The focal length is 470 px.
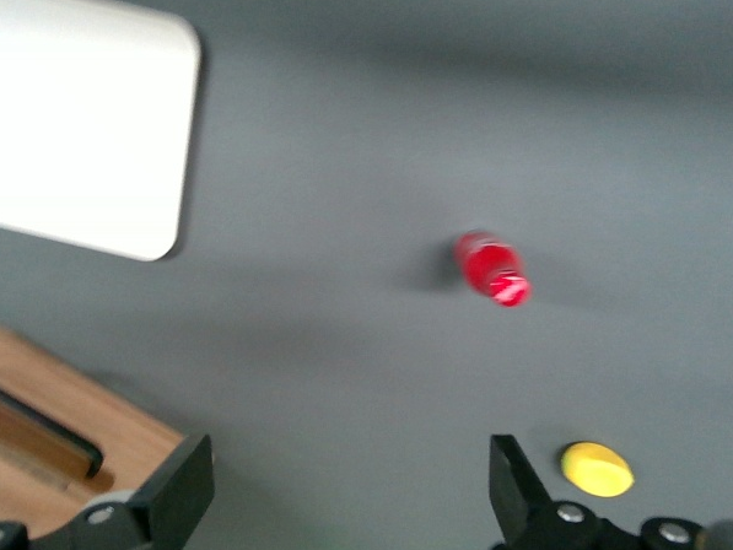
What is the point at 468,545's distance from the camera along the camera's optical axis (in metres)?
0.647

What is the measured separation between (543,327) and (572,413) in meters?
0.124

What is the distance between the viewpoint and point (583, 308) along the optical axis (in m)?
0.561

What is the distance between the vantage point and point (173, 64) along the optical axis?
530 mm

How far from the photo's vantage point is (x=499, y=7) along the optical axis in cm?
49.7

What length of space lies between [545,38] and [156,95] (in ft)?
1.419

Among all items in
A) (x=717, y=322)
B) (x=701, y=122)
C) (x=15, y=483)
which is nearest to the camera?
(x=15, y=483)

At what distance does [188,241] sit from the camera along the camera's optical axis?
1.885 ft

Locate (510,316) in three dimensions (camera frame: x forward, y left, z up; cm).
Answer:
(56.9, -17.4, -5.0)

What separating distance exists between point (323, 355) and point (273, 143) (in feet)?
0.863

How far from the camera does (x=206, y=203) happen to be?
563 millimetres

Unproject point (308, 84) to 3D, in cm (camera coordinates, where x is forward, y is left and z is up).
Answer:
(52.6, 6.4, 21.1)

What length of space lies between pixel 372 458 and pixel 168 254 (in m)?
0.370

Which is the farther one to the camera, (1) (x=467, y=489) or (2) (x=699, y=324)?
(1) (x=467, y=489)

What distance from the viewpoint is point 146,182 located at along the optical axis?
0.560 metres

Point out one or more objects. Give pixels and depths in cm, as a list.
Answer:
- black handle [43,420]: 52.0 cm

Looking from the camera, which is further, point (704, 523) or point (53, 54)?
point (704, 523)

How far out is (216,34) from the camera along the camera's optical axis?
521 mm
